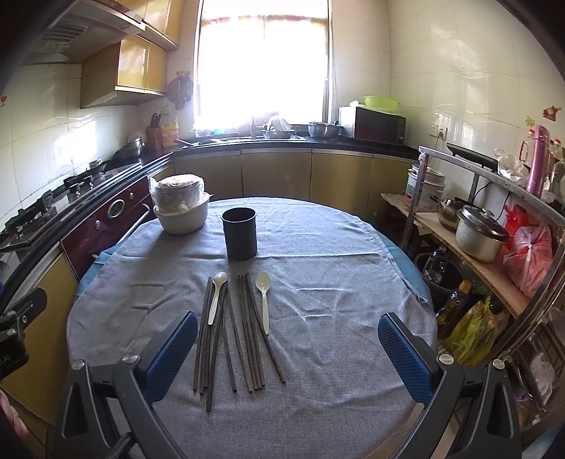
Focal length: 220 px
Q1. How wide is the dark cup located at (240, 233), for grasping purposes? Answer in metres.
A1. Just about 0.070 m.

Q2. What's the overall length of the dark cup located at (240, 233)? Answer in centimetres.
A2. around 12.6 cm

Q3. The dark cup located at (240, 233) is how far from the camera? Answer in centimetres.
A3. Estimated at 46.3 cm.

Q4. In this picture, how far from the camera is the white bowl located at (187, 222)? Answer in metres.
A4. 0.571 m.

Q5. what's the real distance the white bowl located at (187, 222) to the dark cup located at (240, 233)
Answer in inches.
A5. I get 8.5 in.

